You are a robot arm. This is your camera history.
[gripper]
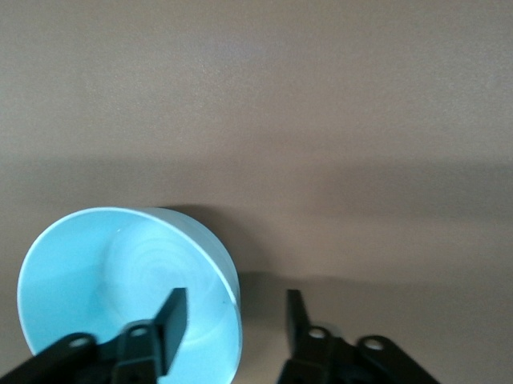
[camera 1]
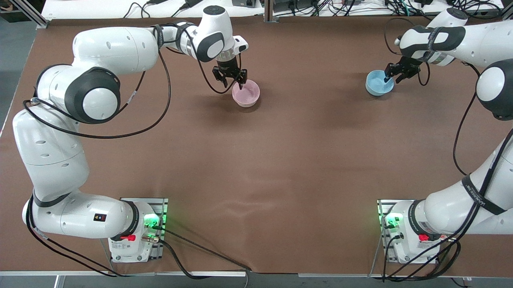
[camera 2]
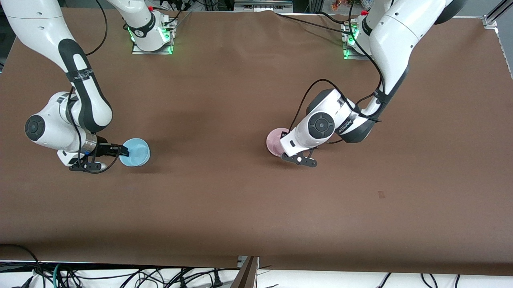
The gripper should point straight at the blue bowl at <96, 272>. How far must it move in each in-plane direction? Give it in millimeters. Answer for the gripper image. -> Go 90 millimeters left and 7 millimeters up.
